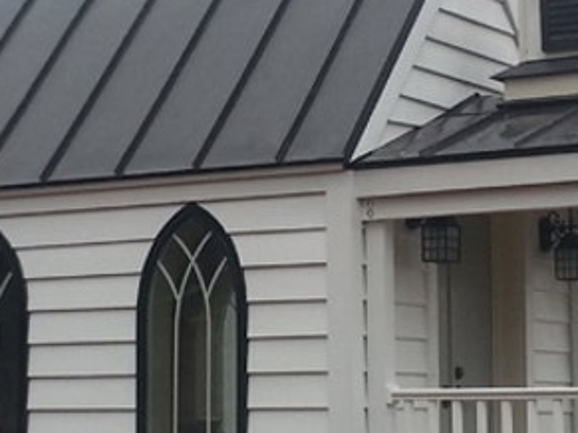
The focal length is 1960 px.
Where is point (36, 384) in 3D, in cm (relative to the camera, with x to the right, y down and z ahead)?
(-154, 103, 1194)

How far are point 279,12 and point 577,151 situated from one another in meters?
2.83

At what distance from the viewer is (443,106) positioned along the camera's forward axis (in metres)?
12.1

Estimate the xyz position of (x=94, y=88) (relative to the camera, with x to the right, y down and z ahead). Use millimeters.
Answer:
(-1257, -828, 12639)

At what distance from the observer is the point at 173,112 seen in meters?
12.0

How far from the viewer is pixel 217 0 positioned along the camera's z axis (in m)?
12.9

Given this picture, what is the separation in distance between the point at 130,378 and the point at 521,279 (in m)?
2.80

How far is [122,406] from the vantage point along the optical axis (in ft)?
38.1

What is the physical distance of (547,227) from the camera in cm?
1298

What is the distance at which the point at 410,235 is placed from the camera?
11707mm

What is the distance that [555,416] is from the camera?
411 inches

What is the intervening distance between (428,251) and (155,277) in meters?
1.62

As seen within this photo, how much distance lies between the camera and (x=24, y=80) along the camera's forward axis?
1312cm

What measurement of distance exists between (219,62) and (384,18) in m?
1.13

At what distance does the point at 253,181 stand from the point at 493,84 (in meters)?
2.27

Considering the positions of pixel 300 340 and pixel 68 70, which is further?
pixel 68 70

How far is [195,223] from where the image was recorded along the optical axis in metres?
11.5

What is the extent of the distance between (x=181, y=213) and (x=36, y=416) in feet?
5.24

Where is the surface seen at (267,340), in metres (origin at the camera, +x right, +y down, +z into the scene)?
(-0.12, 0.70, 11.09)
